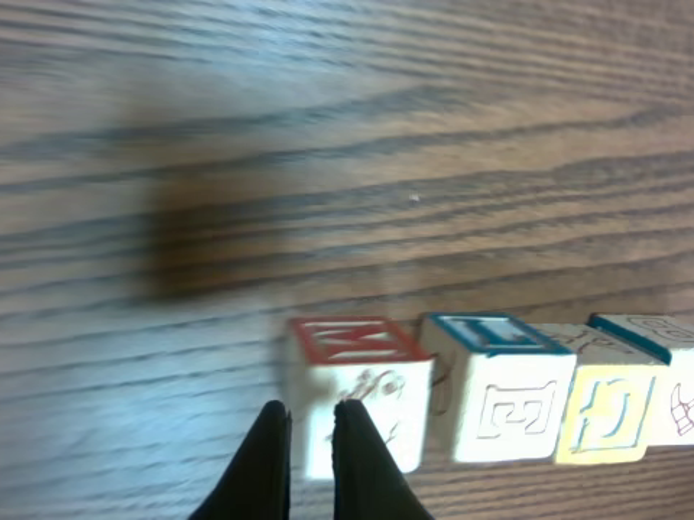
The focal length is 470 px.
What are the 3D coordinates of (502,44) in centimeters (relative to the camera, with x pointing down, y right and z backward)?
(-5.8, 4.2, -13.0)

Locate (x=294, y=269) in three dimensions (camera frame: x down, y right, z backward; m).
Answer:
(0.003, -0.015, -0.129)

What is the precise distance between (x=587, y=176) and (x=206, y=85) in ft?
0.374

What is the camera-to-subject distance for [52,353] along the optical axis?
116 millimetres

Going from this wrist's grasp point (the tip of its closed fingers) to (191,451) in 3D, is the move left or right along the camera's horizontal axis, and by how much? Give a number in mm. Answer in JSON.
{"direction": "left", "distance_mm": 36}

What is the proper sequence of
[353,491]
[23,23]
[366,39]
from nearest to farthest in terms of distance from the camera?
[353,491] → [23,23] → [366,39]

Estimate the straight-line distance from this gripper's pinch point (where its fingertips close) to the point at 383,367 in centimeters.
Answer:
2.6

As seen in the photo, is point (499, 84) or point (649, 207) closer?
point (499, 84)

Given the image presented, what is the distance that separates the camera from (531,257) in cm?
14.9

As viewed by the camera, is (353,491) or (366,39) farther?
(366,39)

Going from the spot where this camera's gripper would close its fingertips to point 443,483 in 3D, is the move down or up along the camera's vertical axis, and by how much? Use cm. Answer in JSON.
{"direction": "down", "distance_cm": 4.2}

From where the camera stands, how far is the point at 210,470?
136 mm

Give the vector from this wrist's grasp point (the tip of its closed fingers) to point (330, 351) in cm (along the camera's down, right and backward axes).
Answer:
(-1.1, 0.5, -2.2)

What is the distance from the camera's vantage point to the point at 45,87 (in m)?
0.102

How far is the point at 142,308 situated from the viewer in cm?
12.0

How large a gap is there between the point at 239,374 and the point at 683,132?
0.154 meters

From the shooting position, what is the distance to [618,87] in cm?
14.4

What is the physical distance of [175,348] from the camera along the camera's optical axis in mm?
125

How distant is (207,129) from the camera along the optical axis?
11.4 cm

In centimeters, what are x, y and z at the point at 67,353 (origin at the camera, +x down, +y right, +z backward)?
(2.5, -7.3, -11.7)

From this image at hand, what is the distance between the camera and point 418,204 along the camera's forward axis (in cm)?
13.4

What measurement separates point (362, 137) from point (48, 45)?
7.7 cm

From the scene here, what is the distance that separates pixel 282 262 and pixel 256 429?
56 millimetres

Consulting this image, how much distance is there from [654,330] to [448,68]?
101mm

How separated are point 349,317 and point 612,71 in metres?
0.104

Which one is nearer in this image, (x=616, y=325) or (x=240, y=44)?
(x=240, y=44)

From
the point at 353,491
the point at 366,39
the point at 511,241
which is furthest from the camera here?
the point at 511,241
